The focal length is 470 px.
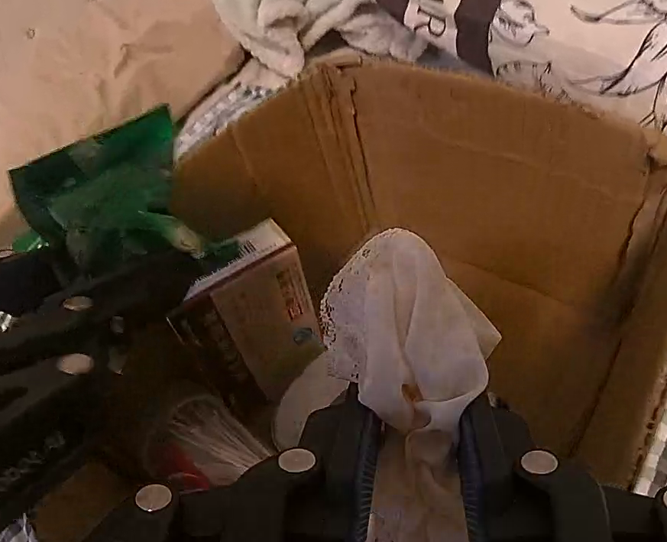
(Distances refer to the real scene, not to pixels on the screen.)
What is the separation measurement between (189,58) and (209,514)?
1.848 feet

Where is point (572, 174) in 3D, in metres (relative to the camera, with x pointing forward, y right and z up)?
(0.211, 0.118, 0.048)

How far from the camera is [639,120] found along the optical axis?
0.316 meters

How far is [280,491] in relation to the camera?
72 millimetres

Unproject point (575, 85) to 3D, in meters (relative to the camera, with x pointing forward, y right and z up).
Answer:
(0.336, 0.198, 0.157)

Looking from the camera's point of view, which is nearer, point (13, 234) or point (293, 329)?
point (293, 329)

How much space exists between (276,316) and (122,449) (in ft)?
0.364

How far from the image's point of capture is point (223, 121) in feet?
1.659

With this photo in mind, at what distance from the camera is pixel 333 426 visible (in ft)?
0.308

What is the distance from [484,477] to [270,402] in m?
0.224

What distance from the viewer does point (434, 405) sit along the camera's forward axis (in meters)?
0.097

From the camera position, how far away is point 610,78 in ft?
1.017

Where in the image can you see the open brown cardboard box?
(493,226)

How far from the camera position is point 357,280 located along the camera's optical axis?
0.109 meters

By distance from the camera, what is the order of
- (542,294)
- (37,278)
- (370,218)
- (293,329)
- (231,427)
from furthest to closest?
(370,218) → (542,294) → (293,329) → (231,427) → (37,278)

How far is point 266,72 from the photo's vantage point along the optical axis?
0.572m

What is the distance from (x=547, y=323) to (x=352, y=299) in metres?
0.215

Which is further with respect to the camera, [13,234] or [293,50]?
[293,50]
